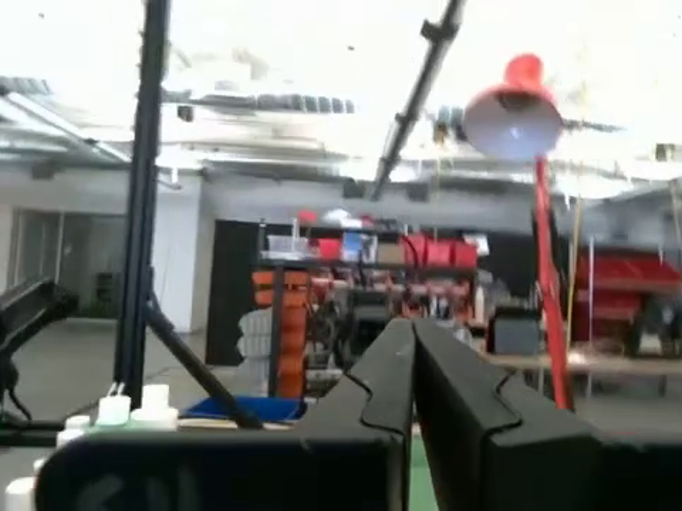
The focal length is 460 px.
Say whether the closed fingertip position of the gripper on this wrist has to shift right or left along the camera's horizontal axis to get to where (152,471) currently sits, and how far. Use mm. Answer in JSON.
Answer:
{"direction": "left", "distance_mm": 31}

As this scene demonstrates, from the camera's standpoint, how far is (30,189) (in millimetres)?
4743

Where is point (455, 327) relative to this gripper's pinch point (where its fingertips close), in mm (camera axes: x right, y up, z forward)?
(559, -340, 2181)

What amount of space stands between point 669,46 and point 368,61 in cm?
205.1

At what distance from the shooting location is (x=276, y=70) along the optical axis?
357.2 centimetres

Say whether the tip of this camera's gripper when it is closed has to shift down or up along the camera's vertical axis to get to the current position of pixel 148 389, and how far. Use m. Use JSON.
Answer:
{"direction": "down", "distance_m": 0.128}

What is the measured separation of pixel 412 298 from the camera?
91.85 inches

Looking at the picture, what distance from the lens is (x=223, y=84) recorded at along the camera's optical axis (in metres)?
3.805

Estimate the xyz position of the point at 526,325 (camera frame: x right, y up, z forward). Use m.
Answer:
(0.915, -0.346, 2.228)

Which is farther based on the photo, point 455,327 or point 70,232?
point 70,232

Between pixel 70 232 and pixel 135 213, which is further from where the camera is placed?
pixel 70 232

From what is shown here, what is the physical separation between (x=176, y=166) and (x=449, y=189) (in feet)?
9.308

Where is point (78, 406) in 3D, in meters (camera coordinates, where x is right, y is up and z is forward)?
(-1.654, -0.956, 2.979)

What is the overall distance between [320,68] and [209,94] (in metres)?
1.033

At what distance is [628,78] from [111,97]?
406.3 centimetres

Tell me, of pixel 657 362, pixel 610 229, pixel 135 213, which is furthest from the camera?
pixel 610 229

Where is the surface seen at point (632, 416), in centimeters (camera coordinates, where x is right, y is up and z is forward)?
(227.9, -125.8, 345.9)

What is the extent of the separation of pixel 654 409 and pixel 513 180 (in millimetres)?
2481

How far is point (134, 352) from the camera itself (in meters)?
0.745

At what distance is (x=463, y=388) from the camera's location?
0.069 m

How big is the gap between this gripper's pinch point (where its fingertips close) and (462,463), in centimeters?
4.3

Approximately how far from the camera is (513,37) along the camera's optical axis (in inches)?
120.34

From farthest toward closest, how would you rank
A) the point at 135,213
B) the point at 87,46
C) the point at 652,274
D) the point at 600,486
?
the point at 652,274 → the point at 87,46 → the point at 135,213 → the point at 600,486

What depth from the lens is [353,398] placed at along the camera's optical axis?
0.219 feet

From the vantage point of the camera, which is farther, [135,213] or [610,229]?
[610,229]

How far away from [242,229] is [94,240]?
155.1cm

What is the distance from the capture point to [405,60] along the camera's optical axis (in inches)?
128.93
